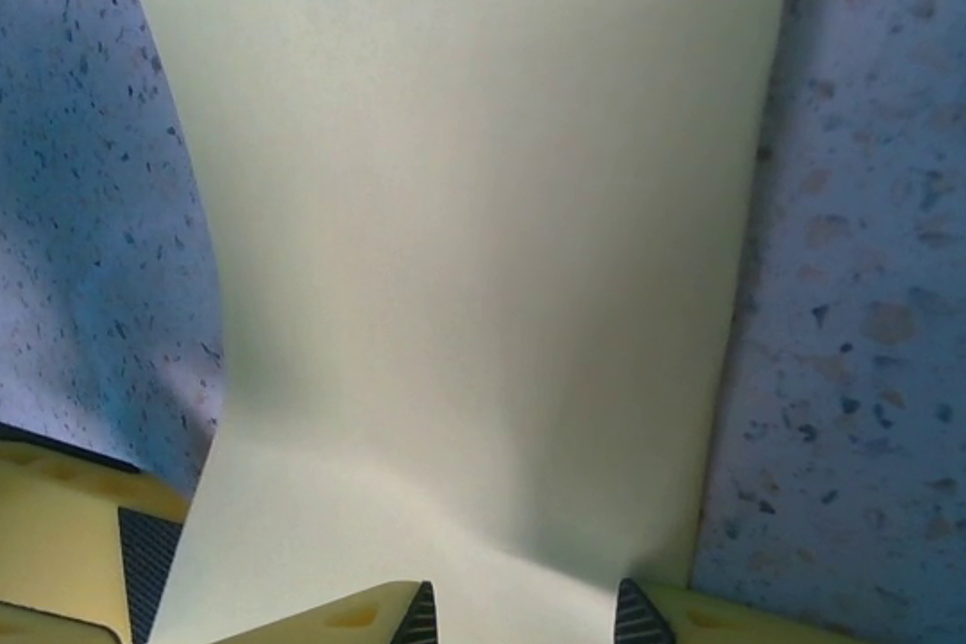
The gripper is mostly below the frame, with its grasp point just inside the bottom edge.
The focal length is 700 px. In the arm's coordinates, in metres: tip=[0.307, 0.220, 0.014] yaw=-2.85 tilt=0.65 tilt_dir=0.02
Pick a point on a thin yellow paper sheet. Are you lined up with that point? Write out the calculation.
Thin yellow paper sheet: pixel (473, 135)
Where the gripper would land if it went straight down: (561, 589)
Offset right in the image: about -0.013 m
Offset up in the image: about 0.061 m
Image right, in the arm's axes = (cos(yaw), sin(yaw)) = (cos(-2.85), sin(-2.85)) = (-0.958, -0.287)
Image up, in the arm's axes = (-sin(yaw), cos(yaw)) = (0.287, -0.958)
Move = offset right * image right + offset up * image up = -0.013 * (-0.958, -0.287) + 0.061 * (0.287, -0.958) = (0.030, -0.055) m
New position = tip + move = (0.307, 0.220) + (0.030, -0.055) = (0.337, 0.165) m
Distance to move = sqrt(0.030^2 + (-0.055)^2) = 0.063 m
Lined up (within 0.02 m)? 0.063 >= 0.02, so no
